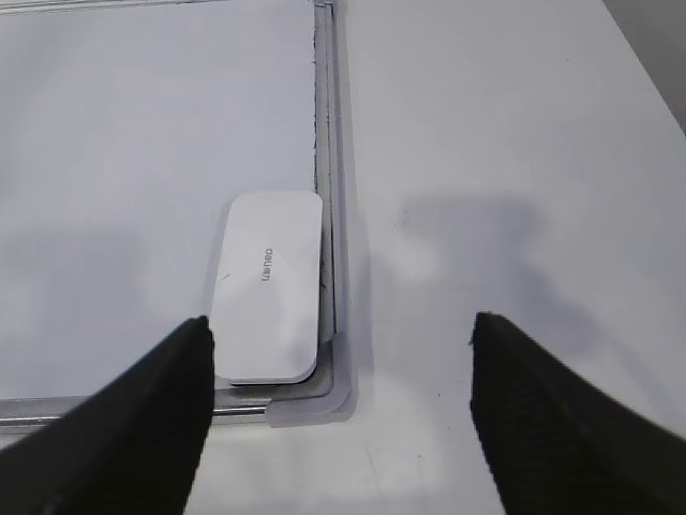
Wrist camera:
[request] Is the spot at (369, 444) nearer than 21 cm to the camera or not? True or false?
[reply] false
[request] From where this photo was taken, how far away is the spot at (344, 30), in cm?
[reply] 50.5 cm
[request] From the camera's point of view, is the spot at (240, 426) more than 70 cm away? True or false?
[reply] false
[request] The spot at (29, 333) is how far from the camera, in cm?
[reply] 32.8 cm
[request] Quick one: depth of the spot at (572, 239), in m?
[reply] 0.360 m
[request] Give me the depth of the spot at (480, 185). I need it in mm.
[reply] 391 mm
